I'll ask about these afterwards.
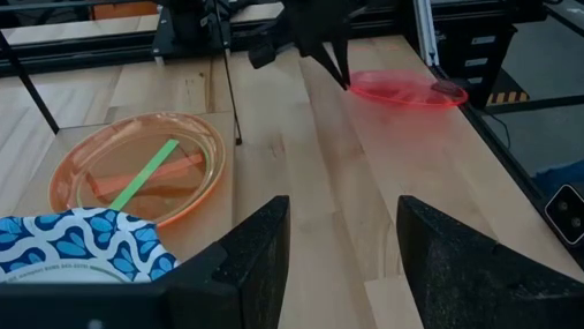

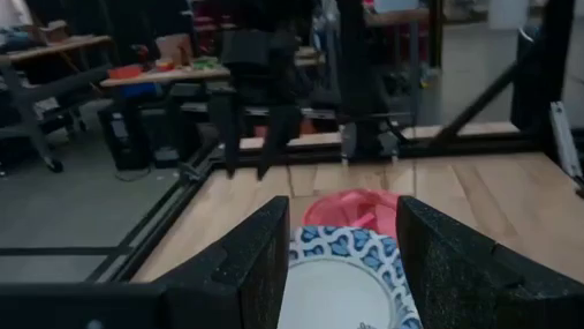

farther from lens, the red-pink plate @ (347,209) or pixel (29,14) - pixel (29,14)
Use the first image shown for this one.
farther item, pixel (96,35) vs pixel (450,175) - pixel (96,35)
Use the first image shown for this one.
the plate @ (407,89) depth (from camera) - 21 in
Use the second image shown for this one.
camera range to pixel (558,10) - 25 in
